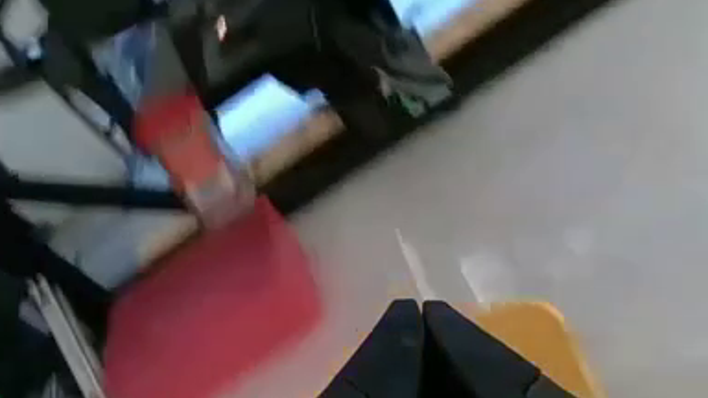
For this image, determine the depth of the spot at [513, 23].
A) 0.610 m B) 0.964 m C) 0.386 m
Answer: A)
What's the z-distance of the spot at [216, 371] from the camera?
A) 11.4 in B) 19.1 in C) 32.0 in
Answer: B)
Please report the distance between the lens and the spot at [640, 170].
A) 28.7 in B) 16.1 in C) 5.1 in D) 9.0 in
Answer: B)
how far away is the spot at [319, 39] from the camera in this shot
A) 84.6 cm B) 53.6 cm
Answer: B)
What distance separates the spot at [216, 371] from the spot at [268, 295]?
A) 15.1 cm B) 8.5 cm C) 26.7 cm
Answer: B)
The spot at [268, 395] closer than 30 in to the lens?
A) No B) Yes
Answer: B)
